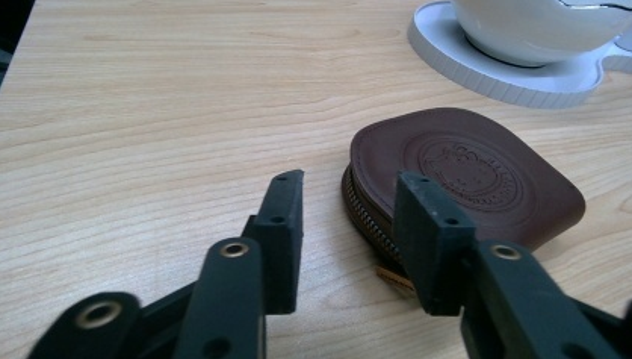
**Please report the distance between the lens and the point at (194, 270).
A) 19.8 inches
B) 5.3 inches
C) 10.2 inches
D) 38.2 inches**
B

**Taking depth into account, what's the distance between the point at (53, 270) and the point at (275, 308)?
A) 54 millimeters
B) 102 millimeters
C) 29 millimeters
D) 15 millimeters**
B

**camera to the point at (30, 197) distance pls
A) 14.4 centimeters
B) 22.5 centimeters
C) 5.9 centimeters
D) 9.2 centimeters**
A

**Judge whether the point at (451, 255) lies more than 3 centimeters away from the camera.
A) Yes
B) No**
A

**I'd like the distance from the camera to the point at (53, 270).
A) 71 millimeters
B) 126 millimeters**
B

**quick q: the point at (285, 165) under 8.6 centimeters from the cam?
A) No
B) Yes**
A

